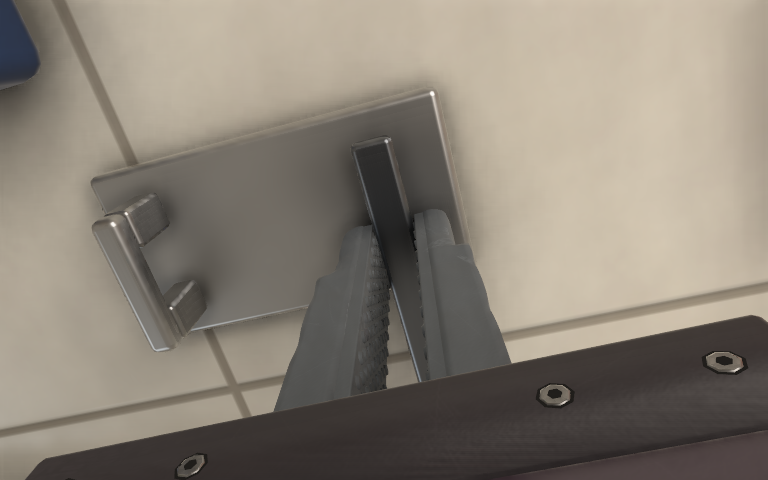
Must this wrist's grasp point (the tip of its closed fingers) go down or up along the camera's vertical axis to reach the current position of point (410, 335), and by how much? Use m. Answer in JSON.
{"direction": "down", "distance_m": 0.032}

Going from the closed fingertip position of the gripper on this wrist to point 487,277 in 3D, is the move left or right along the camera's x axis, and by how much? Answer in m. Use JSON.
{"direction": "right", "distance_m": 0.034}

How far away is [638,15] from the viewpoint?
0.163 meters

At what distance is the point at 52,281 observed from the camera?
212 mm

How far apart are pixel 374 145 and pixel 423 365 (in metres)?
0.086

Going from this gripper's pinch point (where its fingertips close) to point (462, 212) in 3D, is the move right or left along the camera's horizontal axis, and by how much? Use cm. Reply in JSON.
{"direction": "right", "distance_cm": 2.2}

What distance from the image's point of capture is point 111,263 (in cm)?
16.3

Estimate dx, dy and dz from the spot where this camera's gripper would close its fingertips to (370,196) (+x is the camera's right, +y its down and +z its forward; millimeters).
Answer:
(-11, -18, -15)

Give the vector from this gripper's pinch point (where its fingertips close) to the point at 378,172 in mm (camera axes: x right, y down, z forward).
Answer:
(-8, -25, -18)

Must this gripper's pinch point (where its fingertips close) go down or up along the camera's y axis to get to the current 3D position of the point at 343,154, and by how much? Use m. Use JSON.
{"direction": "up", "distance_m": 0.033}

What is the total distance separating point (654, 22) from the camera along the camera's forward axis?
16.3cm

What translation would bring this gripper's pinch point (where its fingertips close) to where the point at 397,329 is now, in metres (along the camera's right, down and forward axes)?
(-0.001, 0.034, 0.026)

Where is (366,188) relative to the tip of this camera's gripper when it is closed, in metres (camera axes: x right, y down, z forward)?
(-0.012, -0.020, -0.016)

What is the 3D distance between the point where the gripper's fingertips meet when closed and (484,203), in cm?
3.5

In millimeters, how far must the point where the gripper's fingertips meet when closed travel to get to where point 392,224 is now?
15

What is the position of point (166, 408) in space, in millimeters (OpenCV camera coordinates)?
(-100, 77, 234)

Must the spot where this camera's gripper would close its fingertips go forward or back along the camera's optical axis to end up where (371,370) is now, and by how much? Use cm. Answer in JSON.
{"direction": "back", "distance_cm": 7.0}

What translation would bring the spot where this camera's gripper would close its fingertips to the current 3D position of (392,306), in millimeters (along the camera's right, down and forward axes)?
(-3, 24, 22)
